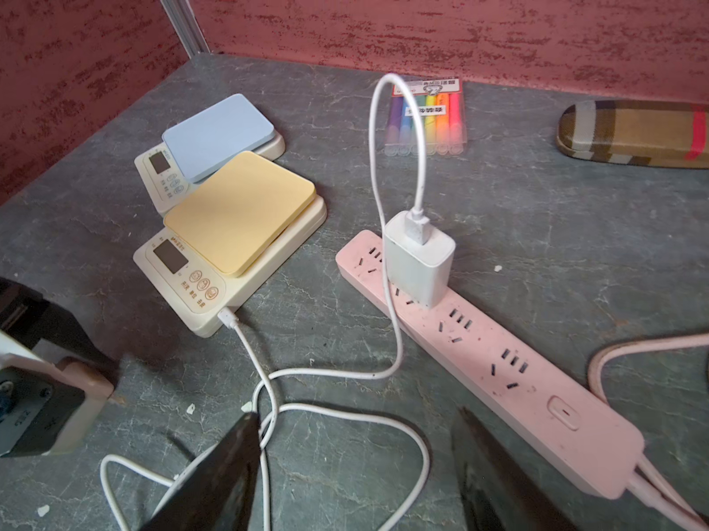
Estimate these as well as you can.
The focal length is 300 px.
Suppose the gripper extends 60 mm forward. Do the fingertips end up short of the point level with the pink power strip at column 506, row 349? Yep.
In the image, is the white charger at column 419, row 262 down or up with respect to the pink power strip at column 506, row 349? Up.
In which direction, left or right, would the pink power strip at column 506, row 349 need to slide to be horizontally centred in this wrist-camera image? Left.
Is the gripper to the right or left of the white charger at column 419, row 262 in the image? Left.
